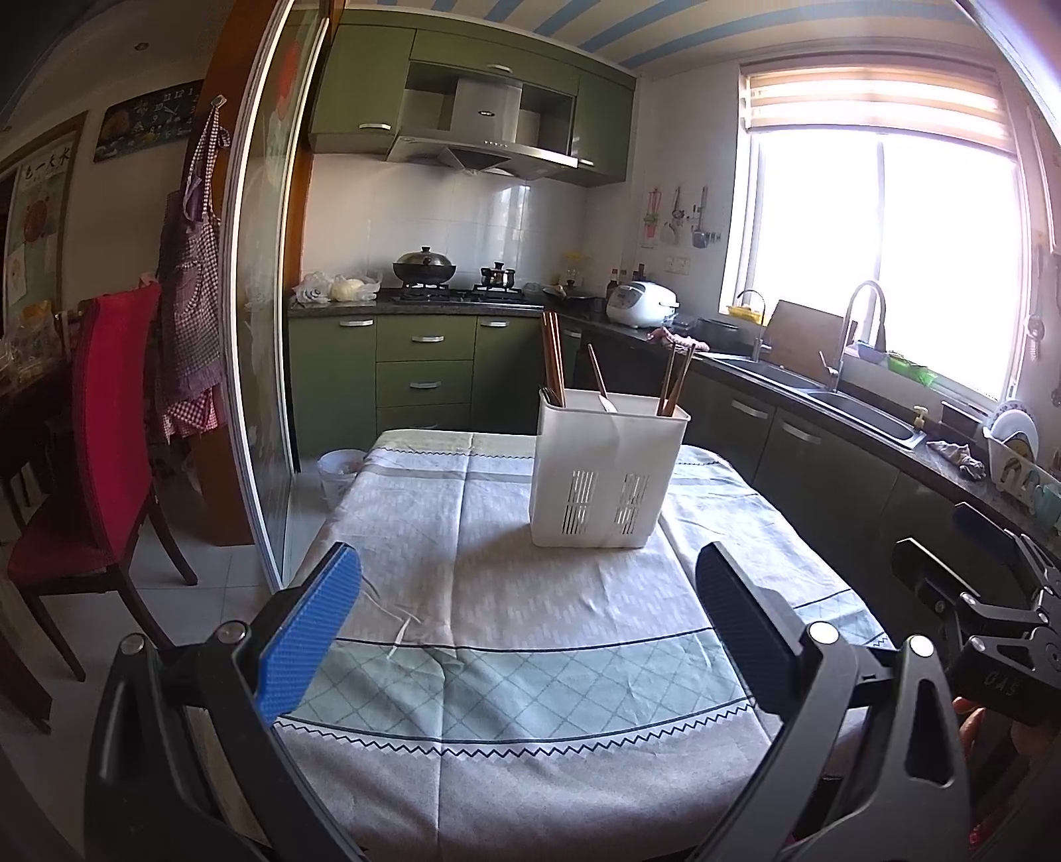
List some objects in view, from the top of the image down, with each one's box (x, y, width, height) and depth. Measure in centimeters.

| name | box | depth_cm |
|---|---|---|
| stainless steel range hood | [387, 76, 191, 104] | 167.4 |
| small cooking pot | [393, 247, 63, 38] | 179.1 |
| small cooking pot | [481, 262, 34, 26] | 206.6 |
| white rice cooker | [606, 280, 73, 48] | 167.5 |
| wooden cutting board | [765, 300, 78, 83] | 131.1 |
| stainless steel sink | [708, 354, 112, 37] | 128.3 |
| white dish rack | [530, 389, 160, 159] | 38.7 |
| white trash bin | [317, 450, 49, 59] | 159.7 |

